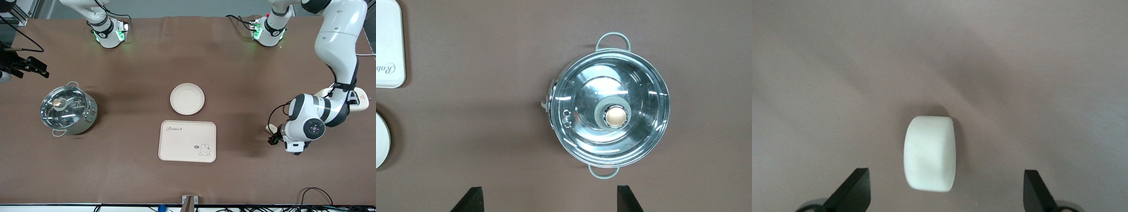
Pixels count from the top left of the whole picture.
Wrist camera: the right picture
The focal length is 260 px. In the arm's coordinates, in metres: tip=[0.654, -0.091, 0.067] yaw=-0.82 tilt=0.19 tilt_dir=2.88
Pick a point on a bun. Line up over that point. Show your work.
Bun: pixel (929, 153)
Where the gripper would land: (964, 140)
Offset right in the image ~ -0.019 m
Offset up in the image ~ 0.007 m (as if seen from straight overhead; perspective puts the point's pixel below the landing spot)
Image right, in the arm's axes = (cos(yaw), sin(yaw)) = (cos(-0.82), sin(-0.82)) = (0.682, -0.731)
Image up, in the arm's axes = (-sin(yaw), cos(yaw)) = (0.731, 0.682)
Move = offset right * image right + offset up * image up = -0.019 * (0.682, -0.731) + 0.007 * (0.731, 0.682) = (-0.008, 0.019) m
Goal = tip + move = (0.654, -0.091) + (-0.008, 0.019) = (0.646, -0.072) m
Distance to move = sqrt((-0.008)**2 + 0.019**2) = 0.021 m
Lined up before the move (within 0.02 m)? 0.021 >= 0.02, so no
